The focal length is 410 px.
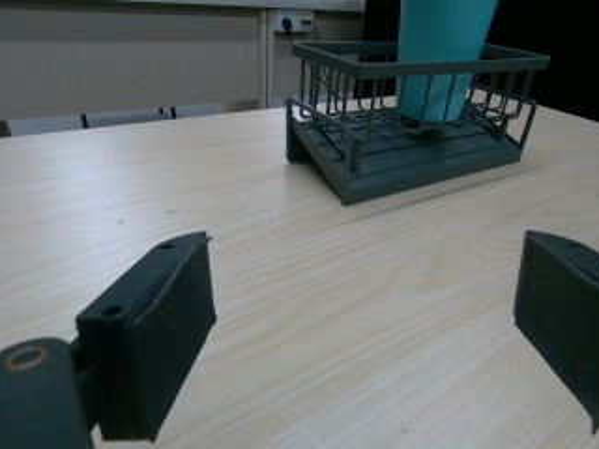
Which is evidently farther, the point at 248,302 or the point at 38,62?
the point at 38,62

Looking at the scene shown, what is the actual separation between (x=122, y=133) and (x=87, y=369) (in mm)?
399

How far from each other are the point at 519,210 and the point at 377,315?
187mm

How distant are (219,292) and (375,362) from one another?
9.1 cm

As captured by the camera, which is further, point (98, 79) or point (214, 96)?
point (214, 96)

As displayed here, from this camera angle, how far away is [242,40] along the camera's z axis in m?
1.575

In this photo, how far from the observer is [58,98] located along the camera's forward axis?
4.613 feet

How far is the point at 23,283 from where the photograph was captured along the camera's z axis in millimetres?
227

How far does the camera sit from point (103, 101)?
1.476m

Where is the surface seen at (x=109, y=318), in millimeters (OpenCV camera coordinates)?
(-30, 15, 66)

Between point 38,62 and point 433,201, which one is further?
point 38,62

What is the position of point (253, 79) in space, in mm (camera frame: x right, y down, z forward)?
(-183, -593, 1680)

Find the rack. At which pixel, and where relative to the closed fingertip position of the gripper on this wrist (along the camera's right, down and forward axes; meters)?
(410, 148), offset (0.082, -0.076, 0.250)

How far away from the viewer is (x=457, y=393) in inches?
6.76

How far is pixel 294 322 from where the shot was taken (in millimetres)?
207

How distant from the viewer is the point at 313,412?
0.164m

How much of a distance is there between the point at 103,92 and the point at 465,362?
1.566 meters

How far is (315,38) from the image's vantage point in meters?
1.668
